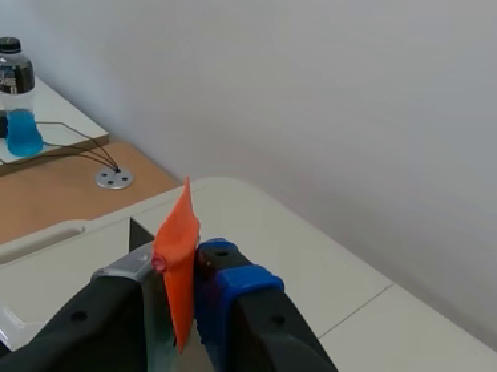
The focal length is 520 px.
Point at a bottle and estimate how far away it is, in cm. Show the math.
Location: (13, 69)
Endpoints: (8, 38), (28, 154)
Size in pixels = sqrt((28 - 8)^2 + (154 - 38)^2) = 118 px
Real size: about 22.7 cm
Distance from the camera = focal length * real size / size in pixels = 520 * 22.7 / 118 = 100.0 cm
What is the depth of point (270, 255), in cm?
57.7
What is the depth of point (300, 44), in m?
0.712
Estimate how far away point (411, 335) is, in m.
0.509
